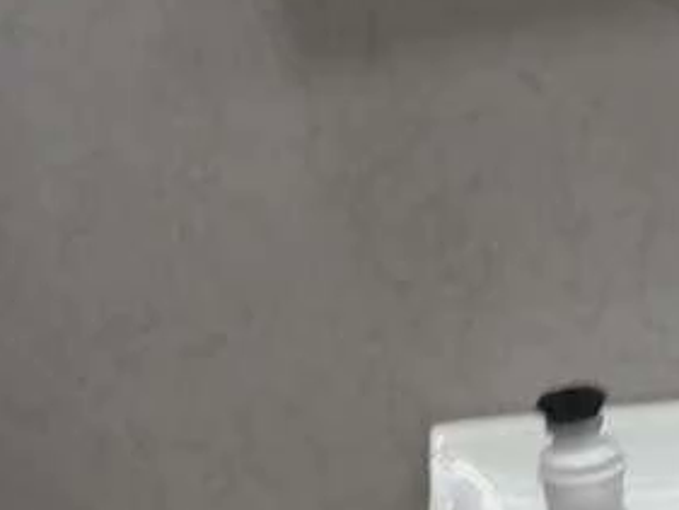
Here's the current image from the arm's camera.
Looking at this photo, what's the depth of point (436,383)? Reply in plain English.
Looks like 62.2 cm.
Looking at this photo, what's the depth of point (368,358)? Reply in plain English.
Looks like 62.7 cm.
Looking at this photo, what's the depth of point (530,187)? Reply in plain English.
Looks like 58.6 cm.
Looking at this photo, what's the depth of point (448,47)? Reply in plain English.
Looks like 57.7 cm.
